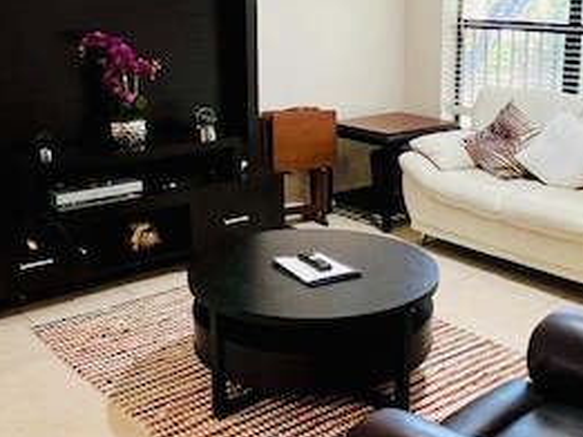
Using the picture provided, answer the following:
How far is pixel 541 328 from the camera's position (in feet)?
7.20

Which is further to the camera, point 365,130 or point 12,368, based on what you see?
point 365,130

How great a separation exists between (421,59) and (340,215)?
52.3 inches

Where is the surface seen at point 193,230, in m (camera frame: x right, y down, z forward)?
(-0.51, 0.05, 4.12)

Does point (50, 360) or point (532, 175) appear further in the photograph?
point (532, 175)

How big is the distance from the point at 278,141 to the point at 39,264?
1.63 metres

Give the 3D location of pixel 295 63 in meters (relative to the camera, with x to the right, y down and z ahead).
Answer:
(0.04, -1.04, 4.95)

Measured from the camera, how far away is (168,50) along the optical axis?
4.24 metres

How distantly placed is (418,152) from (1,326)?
2.38 meters

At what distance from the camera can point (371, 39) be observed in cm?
531

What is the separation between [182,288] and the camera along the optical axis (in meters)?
4.01

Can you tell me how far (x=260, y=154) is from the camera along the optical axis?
183 inches

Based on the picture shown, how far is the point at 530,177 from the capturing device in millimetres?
4150

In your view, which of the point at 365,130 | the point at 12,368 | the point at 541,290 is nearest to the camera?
the point at 12,368

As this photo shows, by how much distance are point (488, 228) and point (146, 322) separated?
1.81 m

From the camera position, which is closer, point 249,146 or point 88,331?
point 88,331

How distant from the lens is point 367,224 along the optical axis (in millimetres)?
4979

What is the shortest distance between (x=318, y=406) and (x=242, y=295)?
1.77 ft

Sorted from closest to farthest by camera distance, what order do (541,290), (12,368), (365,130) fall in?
(12,368), (541,290), (365,130)

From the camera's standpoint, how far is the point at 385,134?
4685mm

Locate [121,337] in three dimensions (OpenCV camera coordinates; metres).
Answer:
(-0.74, 0.52, 3.48)

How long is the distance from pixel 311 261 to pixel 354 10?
272 centimetres

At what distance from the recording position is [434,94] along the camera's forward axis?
539 centimetres
